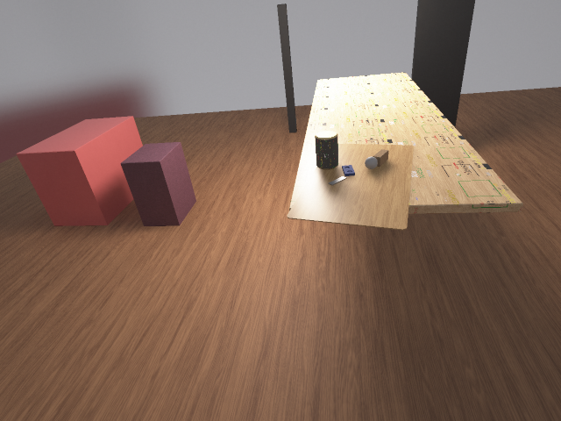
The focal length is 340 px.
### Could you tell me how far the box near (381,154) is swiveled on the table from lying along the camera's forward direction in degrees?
around 42 degrees

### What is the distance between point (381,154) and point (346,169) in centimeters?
around 12.6 cm

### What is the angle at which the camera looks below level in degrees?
around 31 degrees

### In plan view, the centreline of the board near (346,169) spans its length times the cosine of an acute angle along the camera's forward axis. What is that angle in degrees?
around 4 degrees

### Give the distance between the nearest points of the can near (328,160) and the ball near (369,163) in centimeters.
around 8.8 cm

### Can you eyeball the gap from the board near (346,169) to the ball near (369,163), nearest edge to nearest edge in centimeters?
around 3.9 cm

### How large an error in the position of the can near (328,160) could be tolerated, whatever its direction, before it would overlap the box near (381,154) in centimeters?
around 11.1 cm

